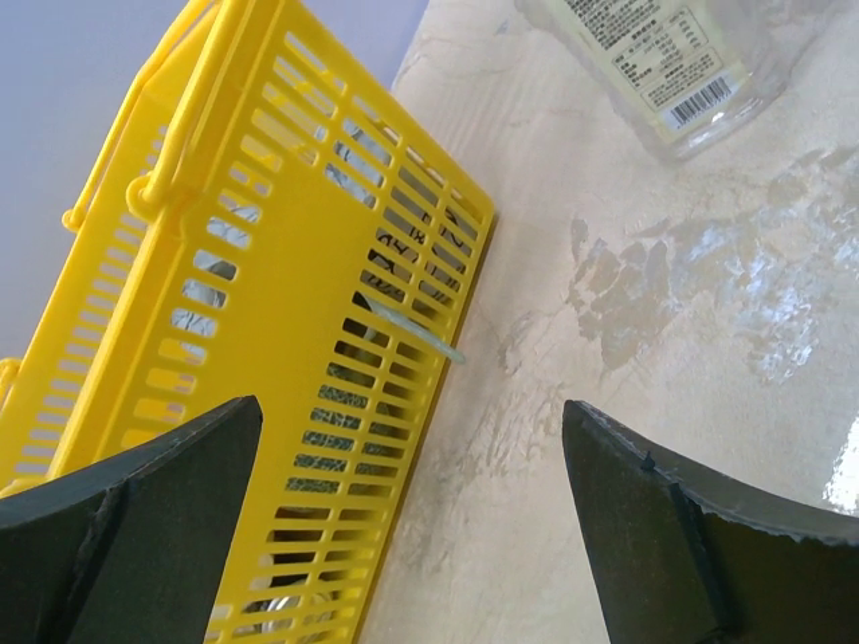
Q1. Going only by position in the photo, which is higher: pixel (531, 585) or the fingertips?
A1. The fingertips.

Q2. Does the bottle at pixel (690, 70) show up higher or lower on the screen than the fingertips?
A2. Higher.

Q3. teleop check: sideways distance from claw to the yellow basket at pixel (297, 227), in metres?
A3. 0.071 m to the left.

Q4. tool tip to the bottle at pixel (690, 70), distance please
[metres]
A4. About 0.236 m.

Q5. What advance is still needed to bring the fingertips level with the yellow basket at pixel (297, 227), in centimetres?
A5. About 16.1 cm.

